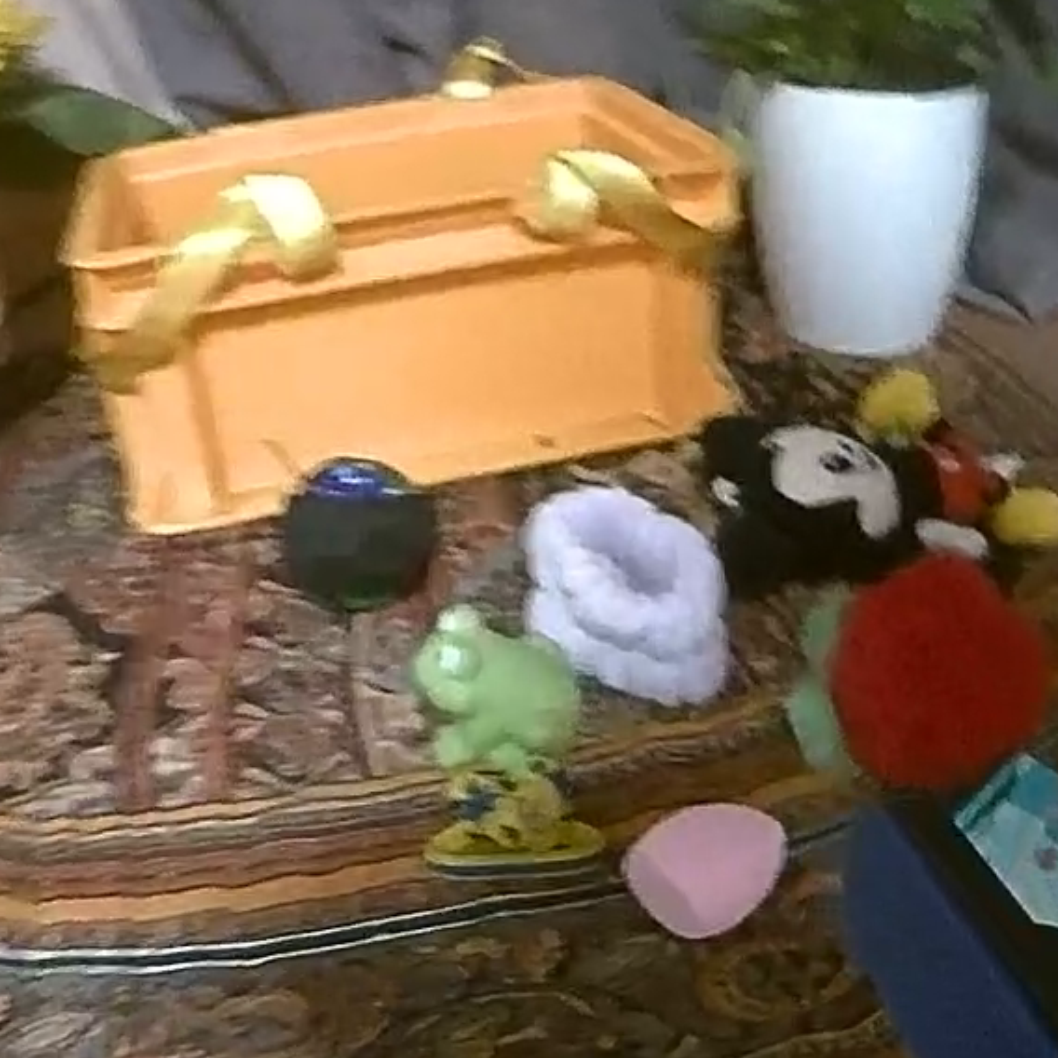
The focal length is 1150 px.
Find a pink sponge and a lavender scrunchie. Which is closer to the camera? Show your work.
Pink sponge: at (701, 863), depth ≈ 30.5 cm
Lavender scrunchie: at (628, 587), depth ≈ 38.6 cm
Depths: 30.5 < 38.6
Closer: pink sponge
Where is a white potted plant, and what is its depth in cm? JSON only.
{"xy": [876, 40], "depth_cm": 53.1}
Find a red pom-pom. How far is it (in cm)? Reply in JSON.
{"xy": [939, 671], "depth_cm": 32.2}
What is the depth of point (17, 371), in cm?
71.5
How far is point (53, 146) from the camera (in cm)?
61.3
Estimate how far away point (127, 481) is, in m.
0.577
